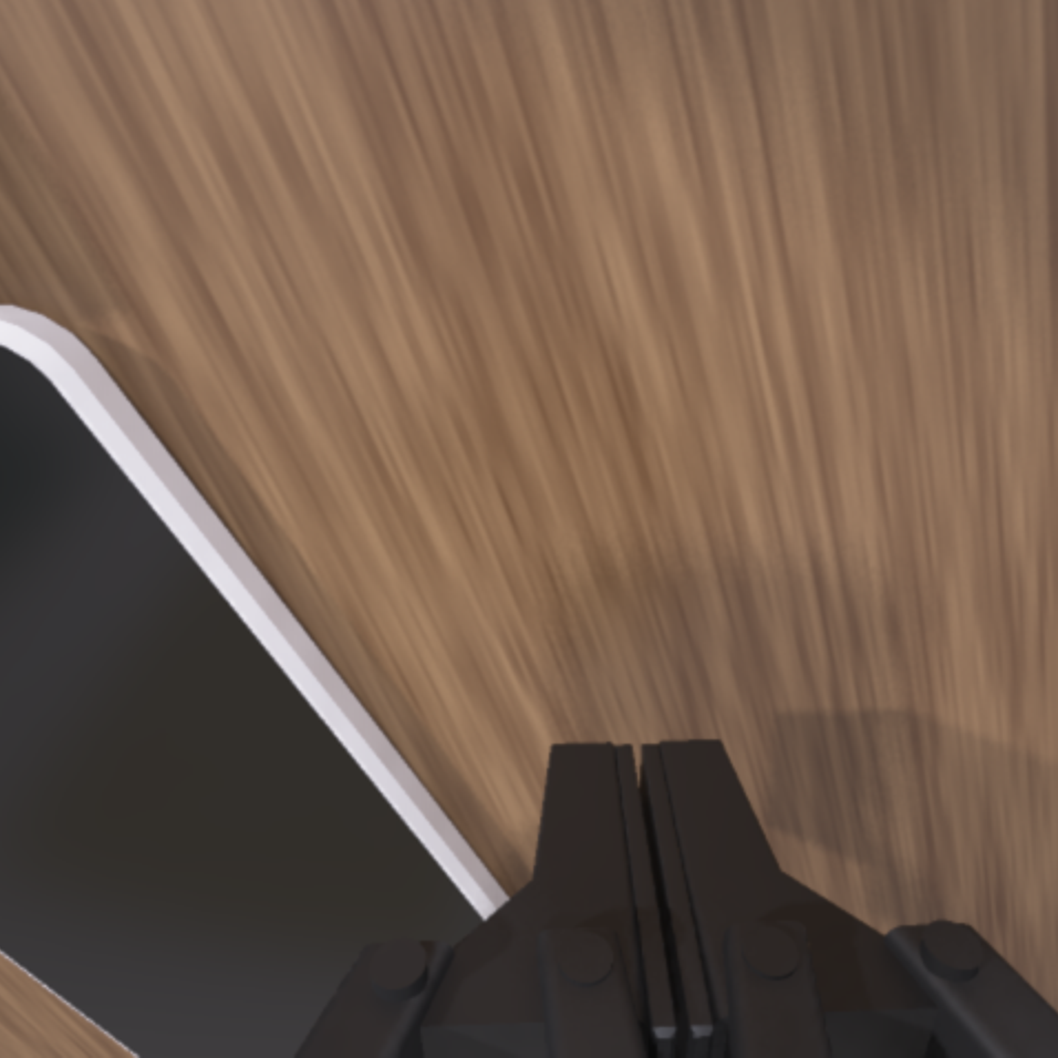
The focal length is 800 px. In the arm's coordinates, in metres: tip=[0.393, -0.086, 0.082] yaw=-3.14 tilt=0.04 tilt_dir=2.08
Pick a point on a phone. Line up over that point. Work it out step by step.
Phone: at (113, 711)
Where the gripper would land: (611, 679)
Error right in the picture ≈ -0.069 m
Error up in the picture ≈ 0.004 m
Picture right, in the arm's axes = (cos(yaw), sin(yaw)) = (cos(-3.14), sin(-3.14)) = (-1.000, -0.002)
Picture up, in the arm's axes = (-sin(yaw), cos(yaw)) = (0.002, -1.000)
Move = error right × picture right + error up × picture up = -0.069 × (-1.000, -0.002) + 0.004 × (0.002, -1.000) = (0.069, -0.004) m
Target = tip + move = (0.393, -0.086) + (0.069, -0.004) = (0.462, -0.090) m
Length of the move = √(0.069² + (-0.004)²) = 0.069 m
Lined up to begin with (within 0.02 m)? 0.069 ≥ 0.02, so no
